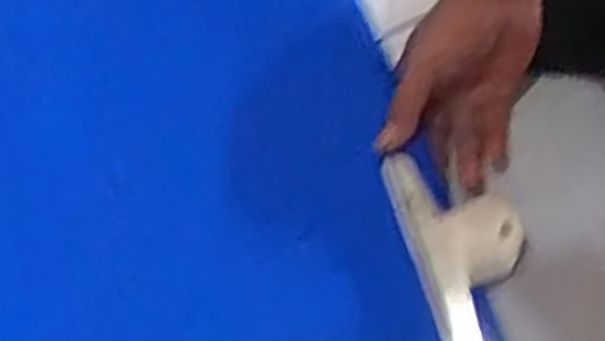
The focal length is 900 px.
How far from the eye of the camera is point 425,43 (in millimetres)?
581

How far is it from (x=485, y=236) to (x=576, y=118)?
13.0 centimetres

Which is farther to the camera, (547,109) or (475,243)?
(547,109)

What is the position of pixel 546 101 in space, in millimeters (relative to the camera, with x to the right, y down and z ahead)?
(170, -48, 632)

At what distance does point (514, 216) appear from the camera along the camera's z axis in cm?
55.6

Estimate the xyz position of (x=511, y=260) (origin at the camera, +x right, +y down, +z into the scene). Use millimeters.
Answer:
(130, 56, 560)

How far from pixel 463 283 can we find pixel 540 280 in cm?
8.6

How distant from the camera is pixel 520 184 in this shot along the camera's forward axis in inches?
24.39

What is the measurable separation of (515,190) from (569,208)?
41 mm

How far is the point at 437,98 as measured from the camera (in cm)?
58.5

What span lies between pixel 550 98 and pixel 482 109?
56 millimetres

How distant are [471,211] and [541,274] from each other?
0.295 ft

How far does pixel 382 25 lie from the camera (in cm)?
67.5

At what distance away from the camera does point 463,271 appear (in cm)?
55.6

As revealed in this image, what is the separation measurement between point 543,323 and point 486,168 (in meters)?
0.11

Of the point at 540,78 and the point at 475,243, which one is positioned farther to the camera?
the point at 540,78

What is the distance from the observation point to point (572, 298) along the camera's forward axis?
617mm

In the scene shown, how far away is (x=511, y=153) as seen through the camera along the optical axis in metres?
0.62

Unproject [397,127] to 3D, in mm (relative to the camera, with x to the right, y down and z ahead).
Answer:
(62, -28, 586)

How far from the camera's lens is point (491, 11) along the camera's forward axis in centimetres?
57.4
